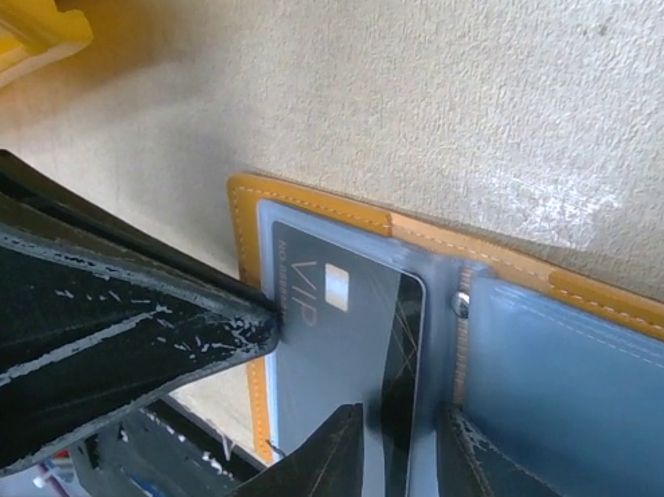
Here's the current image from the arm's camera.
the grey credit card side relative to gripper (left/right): left
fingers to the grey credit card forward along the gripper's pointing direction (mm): 22
